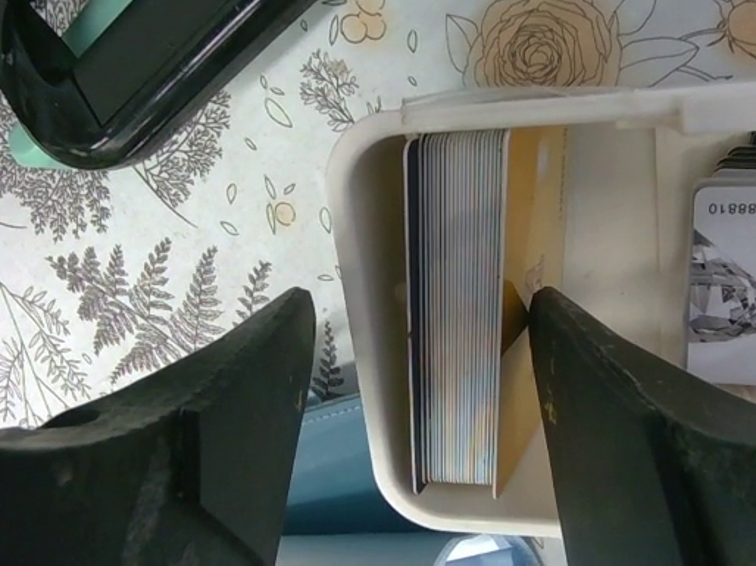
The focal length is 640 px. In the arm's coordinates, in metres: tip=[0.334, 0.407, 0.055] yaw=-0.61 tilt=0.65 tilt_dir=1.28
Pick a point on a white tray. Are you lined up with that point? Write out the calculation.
White tray: pixel (631, 228)
Going straight down, the gripper lands at: (420, 298)
Gap right in the picture ≈ 0.050 m
Gap up in the picture ≈ 0.008 m
Picture right, in the arm's axes = (cos(yaw), sin(yaw)) = (cos(-0.61), sin(-0.61)) = (0.820, -0.573)
Picture up, in the arm's axes = (-sin(yaw), cos(yaw)) = (0.573, 0.820)
Move = gap right * picture right + gap up * picture up = 0.050 * (0.820, -0.573) + 0.008 * (0.573, 0.820) = (0.046, -0.022) m
Goal = tip + move = (0.334, 0.407) + (0.046, -0.022) = (0.380, 0.385) m
Length of the move = sqrt(0.046^2 + (-0.022)^2) = 0.051 m
Lined up (within 0.02 m)? 0.051 >= 0.02, so no
